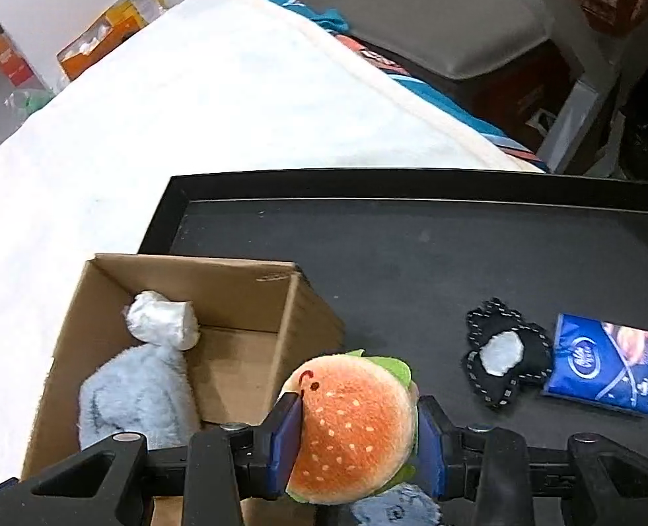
Say the depth of the spot at (39, 150). Use inches. Reply in plain English. The spot at (39, 150) is at a depth of 23.3 in.
Say the depth of the spot at (174, 99). Use inches. Reply in plain English. The spot at (174, 99) is at a depth of 21.4 in.
Say the depth of the spot at (302, 114). Use inches. Reply in plain English. The spot at (302, 114) is at a depth of 18.1 in.
Say the depth of the spot at (301, 135). Use inches. Reply in plain English. The spot at (301, 135) is at a depth of 17.6 in.
Say the depth of the spot at (209, 194). Use inches. Reply in plain English. The spot at (209, 194) is at a depth of 16.7 in.
Say the depth of the spot at (629, 259). Use inches. Reply in plain English. The spot at (629, 259) is at a depth of 11.8 in.
I'd like the distance from the camera to the spot at (241, 392). Use inches. Reply in plain English. The camera is separated from the spot at (241, 392) by 12.8 in.
